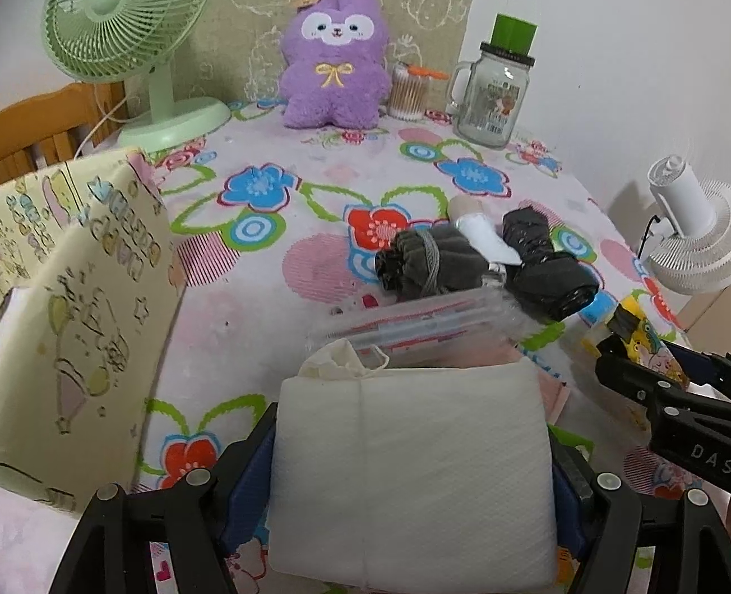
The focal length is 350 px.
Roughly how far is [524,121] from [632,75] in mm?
260

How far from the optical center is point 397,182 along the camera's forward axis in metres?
0.31

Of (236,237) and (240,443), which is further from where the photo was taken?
(236,237)

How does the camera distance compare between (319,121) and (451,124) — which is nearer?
(319,121)

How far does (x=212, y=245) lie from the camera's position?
22.9cm

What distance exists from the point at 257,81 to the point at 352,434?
549 mm

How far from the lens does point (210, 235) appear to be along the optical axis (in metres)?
0.24

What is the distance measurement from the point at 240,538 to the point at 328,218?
0.23 meters

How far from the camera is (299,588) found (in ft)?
0.33

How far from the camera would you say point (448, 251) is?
189 millimetres

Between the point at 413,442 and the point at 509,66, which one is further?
the point at 509,66

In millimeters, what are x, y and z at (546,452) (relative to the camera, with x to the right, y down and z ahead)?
(49, 43, 78)

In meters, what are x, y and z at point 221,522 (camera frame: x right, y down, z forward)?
(-0.035, 0.051, 0.062)

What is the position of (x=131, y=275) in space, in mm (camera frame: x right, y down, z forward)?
(-107, -11, 131)

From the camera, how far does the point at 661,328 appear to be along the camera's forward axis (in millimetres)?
215

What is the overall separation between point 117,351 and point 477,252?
0.20m

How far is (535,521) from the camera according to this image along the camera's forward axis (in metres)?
0.07

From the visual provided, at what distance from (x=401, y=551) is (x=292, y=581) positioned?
0.07 meters

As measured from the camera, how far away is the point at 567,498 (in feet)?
0.21

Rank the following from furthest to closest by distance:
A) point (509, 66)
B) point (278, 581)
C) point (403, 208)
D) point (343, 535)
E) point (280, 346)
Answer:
point (509, 66) > point (403, 208) > point (280, 346) > point (278, 581) > point (343, 535)

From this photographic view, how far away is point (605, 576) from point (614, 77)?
71.2cm

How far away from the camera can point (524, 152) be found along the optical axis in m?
0.42

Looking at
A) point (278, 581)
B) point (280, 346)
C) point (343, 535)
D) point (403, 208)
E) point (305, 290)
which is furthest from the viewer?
point (403, 208)
